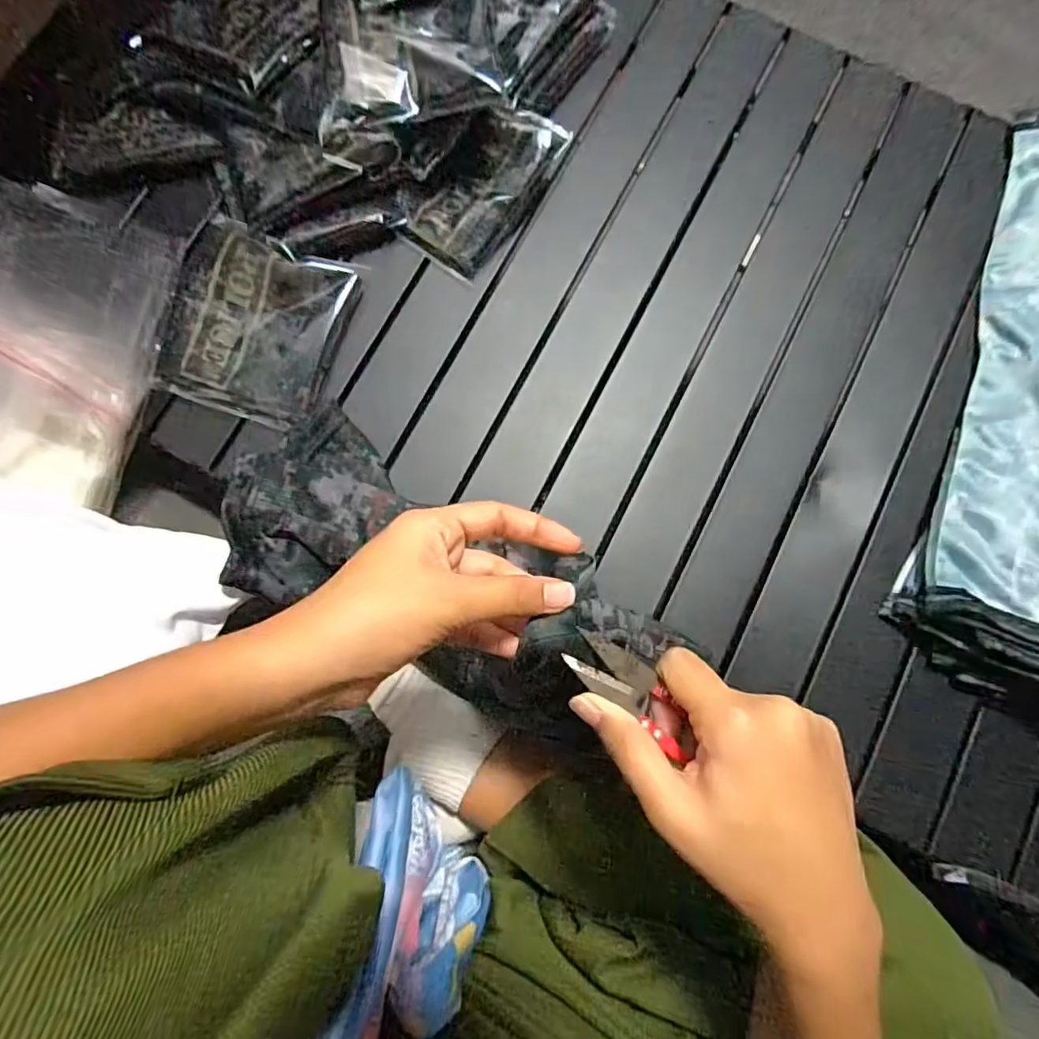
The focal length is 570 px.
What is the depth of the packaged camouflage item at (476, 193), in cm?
45.7
